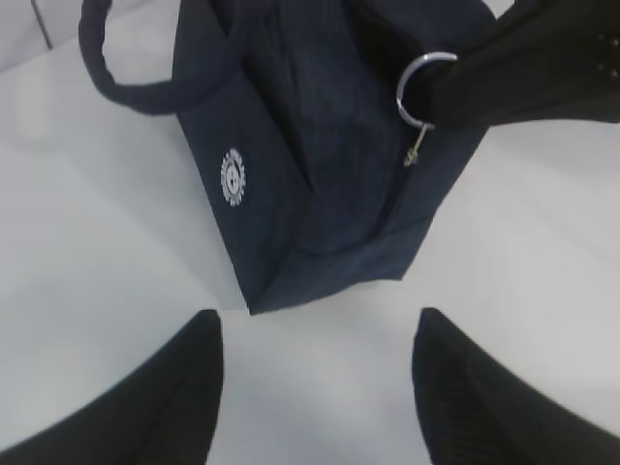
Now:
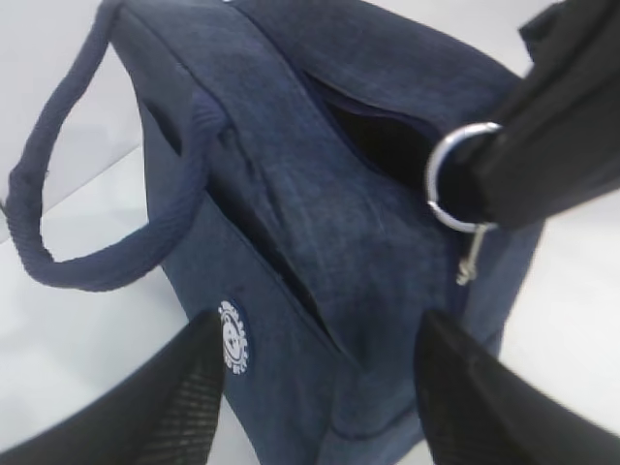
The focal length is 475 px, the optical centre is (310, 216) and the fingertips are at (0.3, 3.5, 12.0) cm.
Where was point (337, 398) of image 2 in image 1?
[304, 226]
